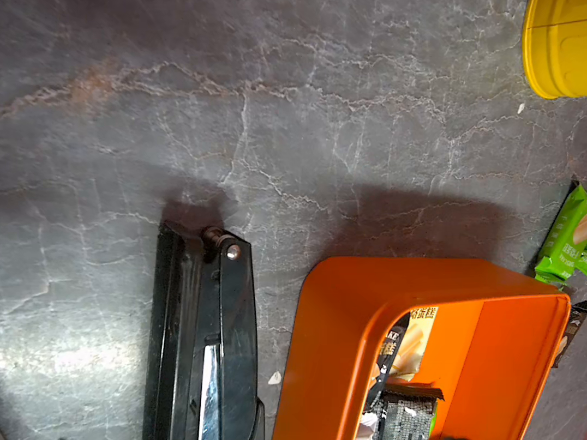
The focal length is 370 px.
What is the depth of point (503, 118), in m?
0.25
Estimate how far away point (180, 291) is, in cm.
14.1
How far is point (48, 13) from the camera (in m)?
0.12
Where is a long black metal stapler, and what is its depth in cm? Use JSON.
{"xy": [206, 415], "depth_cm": 17.4}
